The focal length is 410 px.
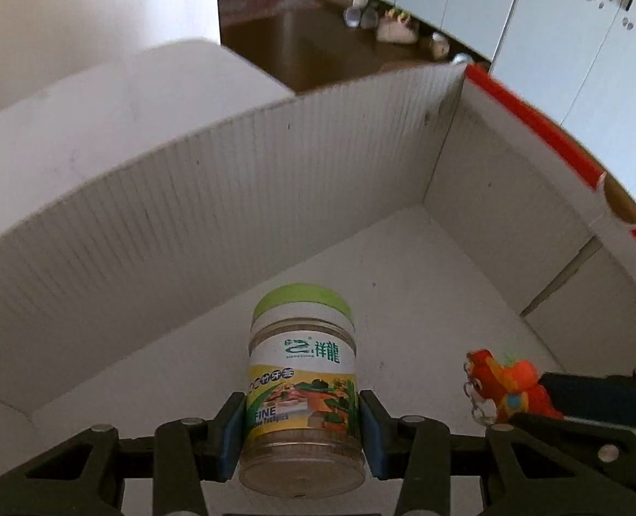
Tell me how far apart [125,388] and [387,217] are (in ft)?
0.578

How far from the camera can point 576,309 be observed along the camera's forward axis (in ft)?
0.586

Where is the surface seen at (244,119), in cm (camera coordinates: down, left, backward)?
(-4.8, 2.4, -13.3)

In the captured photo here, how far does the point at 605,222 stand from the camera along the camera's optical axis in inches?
5.73

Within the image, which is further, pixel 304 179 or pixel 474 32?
pixel 474 32

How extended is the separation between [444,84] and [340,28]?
217.1 cm

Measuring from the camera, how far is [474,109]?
0.609ft

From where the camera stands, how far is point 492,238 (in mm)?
216

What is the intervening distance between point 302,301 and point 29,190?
238mm

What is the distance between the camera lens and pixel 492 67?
1575 mm

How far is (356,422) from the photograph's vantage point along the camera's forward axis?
127 mm

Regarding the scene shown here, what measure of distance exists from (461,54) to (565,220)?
1904mm

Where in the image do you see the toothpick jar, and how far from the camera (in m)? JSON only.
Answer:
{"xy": [302, 377], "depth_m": 0.129}

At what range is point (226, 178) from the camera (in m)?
0.147

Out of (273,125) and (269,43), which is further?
(269,43)

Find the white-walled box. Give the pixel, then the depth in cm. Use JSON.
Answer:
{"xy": [176, 202], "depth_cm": 14.0}

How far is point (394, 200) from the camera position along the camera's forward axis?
0.782 feet

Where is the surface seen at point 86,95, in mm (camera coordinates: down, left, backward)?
(-156, 208, -312)

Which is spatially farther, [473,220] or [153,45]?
[153,45]
